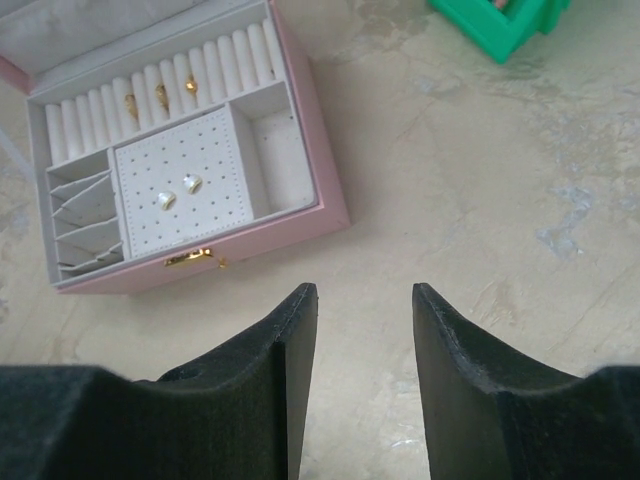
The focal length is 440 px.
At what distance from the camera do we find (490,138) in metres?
0.346

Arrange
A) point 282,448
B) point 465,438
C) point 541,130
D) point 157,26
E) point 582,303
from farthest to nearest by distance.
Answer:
point 157,26 → point 541,130 → point 582,303 → point 282,448 → point 465,438

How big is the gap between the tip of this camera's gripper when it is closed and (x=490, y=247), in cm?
22.2

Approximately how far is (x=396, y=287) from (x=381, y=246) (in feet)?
0.120

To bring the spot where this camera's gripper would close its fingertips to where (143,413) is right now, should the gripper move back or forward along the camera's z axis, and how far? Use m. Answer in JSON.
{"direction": "back", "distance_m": 0.105}

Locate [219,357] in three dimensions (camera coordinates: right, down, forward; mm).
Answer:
(-19, 23, 87)

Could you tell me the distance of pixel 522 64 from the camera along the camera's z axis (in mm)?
346

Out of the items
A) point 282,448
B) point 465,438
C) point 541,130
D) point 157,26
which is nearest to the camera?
point 465,438

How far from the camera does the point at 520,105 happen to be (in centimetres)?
34.2

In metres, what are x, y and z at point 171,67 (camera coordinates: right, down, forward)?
(-0.120, -0.141, 0.371)

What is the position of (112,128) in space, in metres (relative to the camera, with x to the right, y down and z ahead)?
(-0.170, -0.092, 0.379)

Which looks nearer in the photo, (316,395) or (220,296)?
(316,395)

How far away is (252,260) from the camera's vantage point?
39.9 centimetres

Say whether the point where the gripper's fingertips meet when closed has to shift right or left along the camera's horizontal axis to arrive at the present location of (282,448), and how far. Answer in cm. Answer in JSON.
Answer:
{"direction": "left", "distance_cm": 2.3}

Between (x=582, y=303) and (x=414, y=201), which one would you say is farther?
(x=414, y=201)

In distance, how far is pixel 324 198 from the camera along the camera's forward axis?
0.308m

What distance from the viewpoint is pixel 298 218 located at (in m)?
0.310

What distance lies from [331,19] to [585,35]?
0.222m

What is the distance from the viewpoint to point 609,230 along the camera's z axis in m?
0.308

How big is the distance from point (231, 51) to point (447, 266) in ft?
0.797

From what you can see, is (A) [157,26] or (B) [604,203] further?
(A) [157,26]

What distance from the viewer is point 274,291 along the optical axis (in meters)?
0.388

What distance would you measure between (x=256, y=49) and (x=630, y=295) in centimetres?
34.1

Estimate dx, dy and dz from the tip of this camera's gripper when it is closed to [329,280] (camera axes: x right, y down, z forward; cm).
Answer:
(-0.6, 1.7, 22.5)

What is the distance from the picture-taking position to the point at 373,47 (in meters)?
0.390

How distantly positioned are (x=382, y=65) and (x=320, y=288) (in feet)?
0.672

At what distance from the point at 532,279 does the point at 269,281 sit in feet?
0.722
